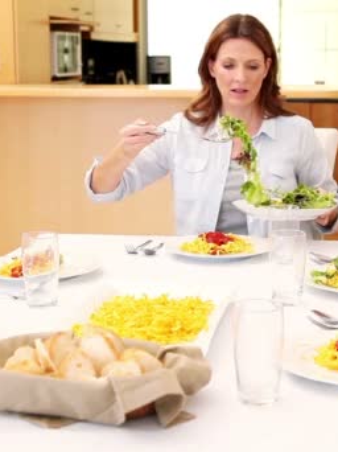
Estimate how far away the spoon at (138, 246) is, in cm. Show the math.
Edges: (125, 247), (153, 240)
Physical span parallel to the image plane ~ 7.4 cm
Span in the image = sqrt((153 - 125)**2 + (247 - 240)**2) = 29 px
Focal length ~ 860 px
Depth = focal length * physical span / span in the image = 860 * 7.4 / 29 = 219.4 cm
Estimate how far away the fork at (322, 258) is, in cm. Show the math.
Edges: (309, 254), (333, 260)
Physical span parallel to the image plane ~ 6.1 cm
Span in the image = sqrt((333 - 309)**2 + (260 - 254)**2) = 25 px
Depth = focal length * physical span / span in the image = 860 * 6.1 / 25 = 209.8 cm
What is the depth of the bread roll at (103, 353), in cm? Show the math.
Edges: (88, 332), (111, 363)
Physical span parallel to the image plane ~ 5.4 cm
Span in the image = sqrt((111 - 88)**2 + (363 - 332)**2) = 39 px
Depth = focal length * physical span / span in the image = 860 * 5.4 / 39 = 119.1 cm
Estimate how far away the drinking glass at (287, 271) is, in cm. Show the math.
Edges: (287, 229), (287, 304)
Physical span parallel to the image plane ~ 15.3 cm
Span in the image = 304 - 229 = 75 px
Depth = focal length * physical span / span in the image = 860 * 15.3 / 75 = 175.4 cm
